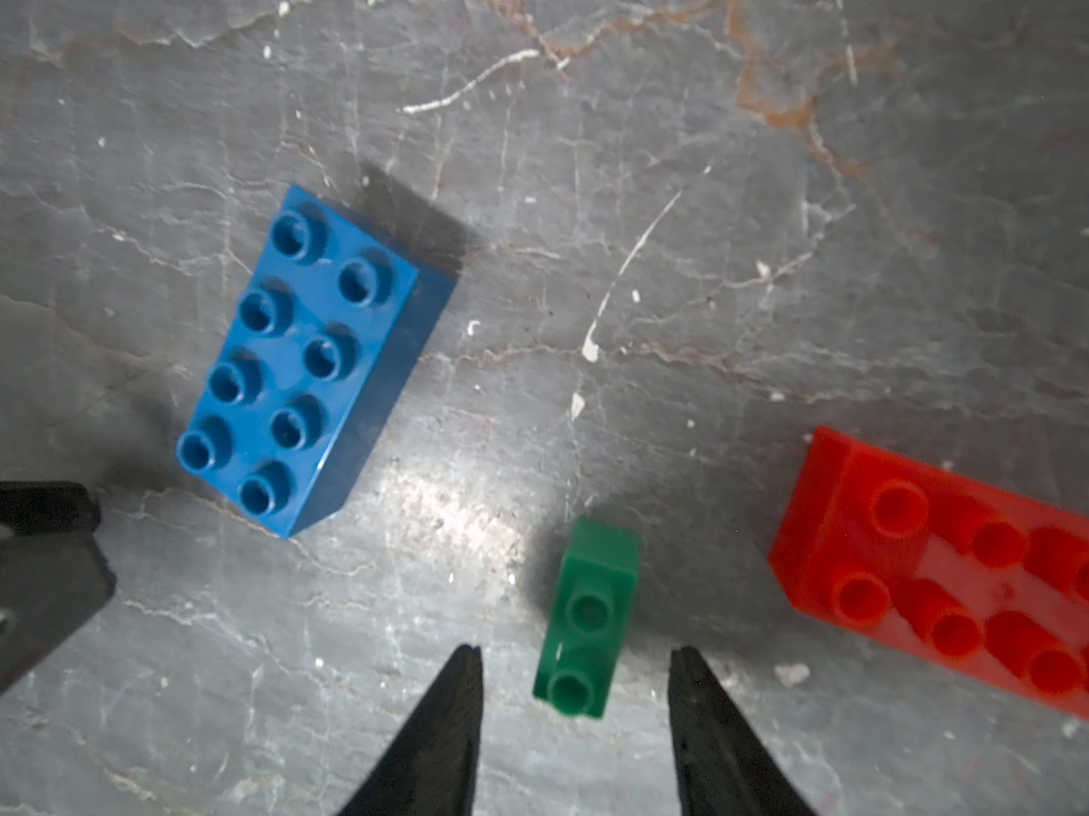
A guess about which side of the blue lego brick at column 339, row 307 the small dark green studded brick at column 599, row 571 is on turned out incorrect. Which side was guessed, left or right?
left
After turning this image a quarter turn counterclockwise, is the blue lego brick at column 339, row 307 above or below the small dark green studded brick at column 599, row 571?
below
